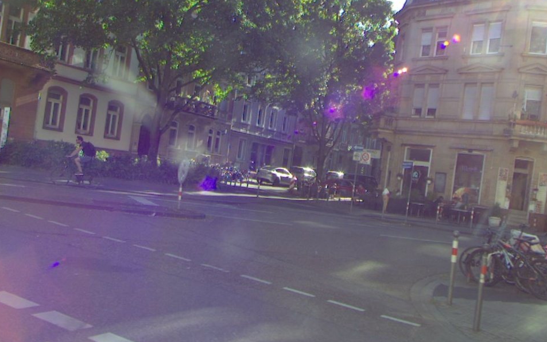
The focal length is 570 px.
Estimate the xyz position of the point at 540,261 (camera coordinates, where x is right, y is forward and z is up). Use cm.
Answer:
(463, 1006, -152)

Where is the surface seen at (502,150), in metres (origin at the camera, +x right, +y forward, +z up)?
(12.48, 31.40, 1.08)

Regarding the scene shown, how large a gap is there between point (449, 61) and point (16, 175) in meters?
24.9

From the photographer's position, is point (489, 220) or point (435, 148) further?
point (435, 148)

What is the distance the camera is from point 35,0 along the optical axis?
26978 millimetres

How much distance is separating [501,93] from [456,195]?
6051 millimetres

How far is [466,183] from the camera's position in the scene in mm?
35482

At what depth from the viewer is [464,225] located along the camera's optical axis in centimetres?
2905

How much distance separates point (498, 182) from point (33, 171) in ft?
77.6

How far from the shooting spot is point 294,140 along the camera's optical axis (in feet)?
196

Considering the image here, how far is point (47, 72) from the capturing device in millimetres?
30856

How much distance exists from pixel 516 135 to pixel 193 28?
1807 cm

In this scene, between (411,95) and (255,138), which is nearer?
(411,95)

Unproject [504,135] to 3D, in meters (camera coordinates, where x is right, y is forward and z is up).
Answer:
(12.52, 31.23, 1.90)

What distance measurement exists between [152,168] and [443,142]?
17.1 m

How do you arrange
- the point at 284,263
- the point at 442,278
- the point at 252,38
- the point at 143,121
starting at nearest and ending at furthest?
the point at 284,263, the point at 442,278, the point at 252,38, the point at 143,121

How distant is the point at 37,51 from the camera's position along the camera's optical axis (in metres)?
25.1

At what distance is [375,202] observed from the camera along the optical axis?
105 ft

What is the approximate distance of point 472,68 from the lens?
32.8 m

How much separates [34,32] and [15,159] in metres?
5.77

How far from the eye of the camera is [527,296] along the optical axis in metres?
10.1

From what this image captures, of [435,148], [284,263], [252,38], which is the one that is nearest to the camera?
[284,263]

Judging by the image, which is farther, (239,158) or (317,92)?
(239,158)
